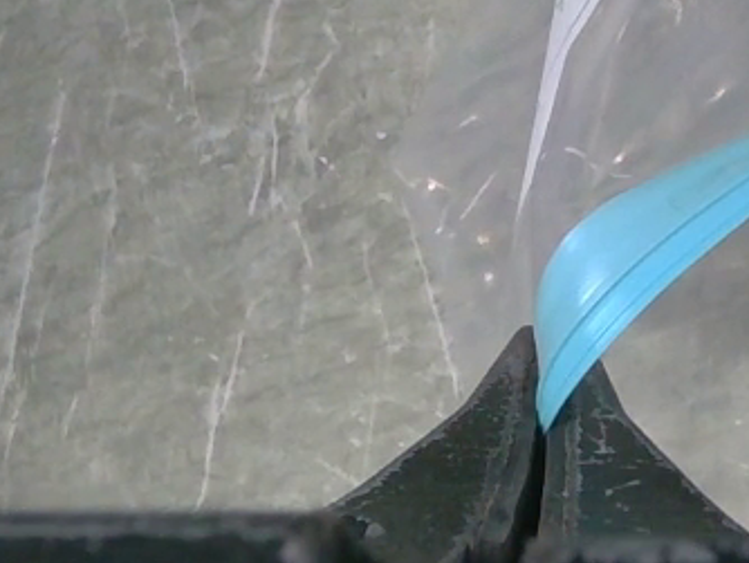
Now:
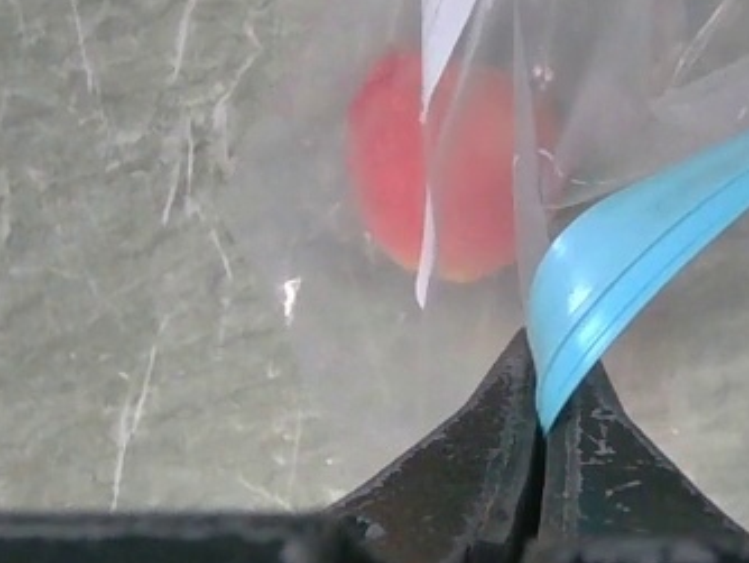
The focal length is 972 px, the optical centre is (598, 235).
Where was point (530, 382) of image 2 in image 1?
on the gripper
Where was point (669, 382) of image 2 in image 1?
[732, 372]
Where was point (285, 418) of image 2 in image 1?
[361, 401]
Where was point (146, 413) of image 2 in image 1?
[234, 394]
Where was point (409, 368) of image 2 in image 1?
[476, 355]
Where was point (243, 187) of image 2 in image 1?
[322, 178]
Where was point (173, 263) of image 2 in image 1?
[259, 251]
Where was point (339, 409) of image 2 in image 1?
[411, 393]
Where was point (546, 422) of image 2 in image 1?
on the gripper
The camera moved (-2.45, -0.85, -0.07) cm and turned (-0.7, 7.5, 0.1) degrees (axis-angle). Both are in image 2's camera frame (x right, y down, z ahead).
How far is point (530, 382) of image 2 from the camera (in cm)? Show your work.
Same point in image 1: it moves with the camera, so can't triangulate
Estimated depth ≈ 11.8 cm
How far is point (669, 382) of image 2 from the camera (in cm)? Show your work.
Same point in image 1: (732, 372)
Lens distortion: small
Corrected for the turn = (732, 372) rotated by (0.7, -7.5, -0.1) degrees = (604, 359)
Disparity in x = 604 - 669 = -65 px
Pixels from centre = 604 - 598 = 6 px
Depth = (focal length · move right - pixels from centre · move ahead) / disparity = (972 · (-2.45) - 6 · (-0.07)) / (-65) = (-2381.4 - (-0.42)) / (-65) = -2380.98 / (-65) = 36.6 cm
